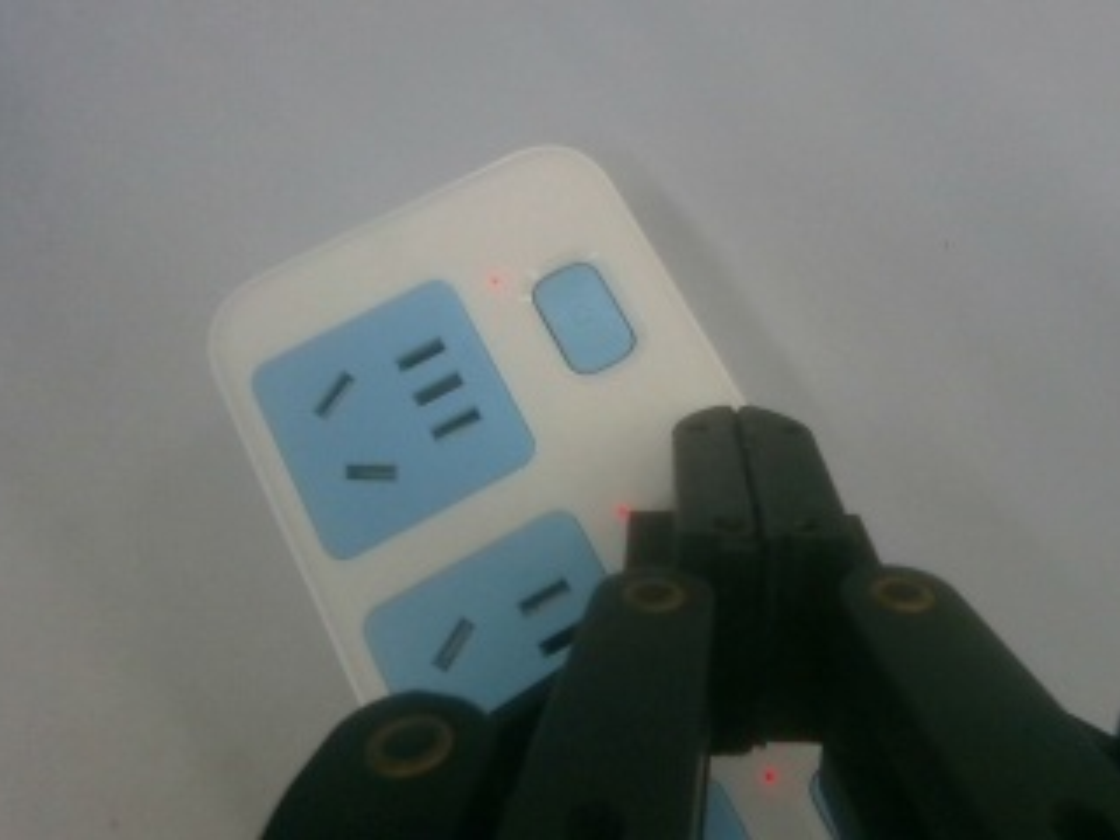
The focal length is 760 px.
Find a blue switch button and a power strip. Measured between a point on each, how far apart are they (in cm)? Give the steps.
Blue switch button: pixel (589, 323), depth ≈ 12.1 cm
Power strip: pixel (463, 362), depth ≈ 11.9 cm
Difference in the image plane ≈ 2.0 cm
Depth difference = 12.1 - 11.9 = 0.2 cm
Straight-line distance = √(difference in the image plane² + depth difference²) = √(2.0² + 0.2²) = 2.0 cm
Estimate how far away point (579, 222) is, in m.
0.12
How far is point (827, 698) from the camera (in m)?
0.08
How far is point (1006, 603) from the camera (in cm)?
14.1
